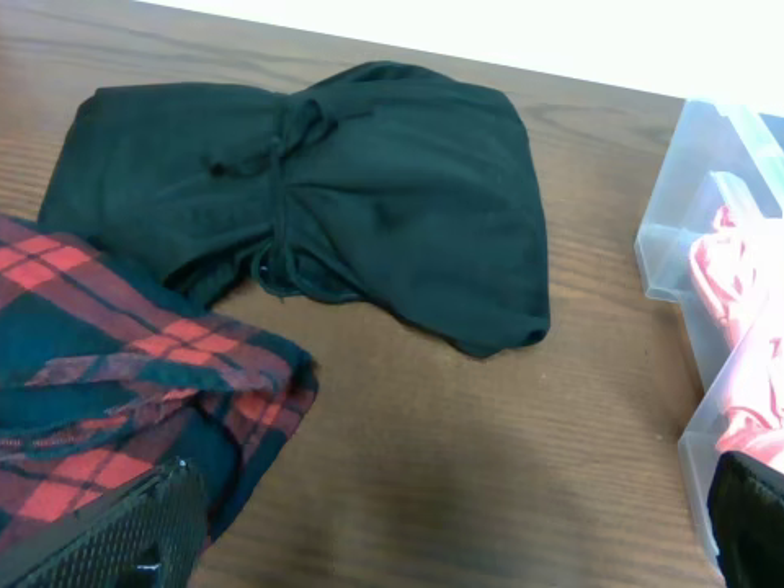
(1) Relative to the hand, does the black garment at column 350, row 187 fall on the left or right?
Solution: left
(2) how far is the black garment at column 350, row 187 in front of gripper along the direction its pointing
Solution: 209 millimetres
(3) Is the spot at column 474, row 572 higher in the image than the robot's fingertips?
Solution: no
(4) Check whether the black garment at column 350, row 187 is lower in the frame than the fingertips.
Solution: no
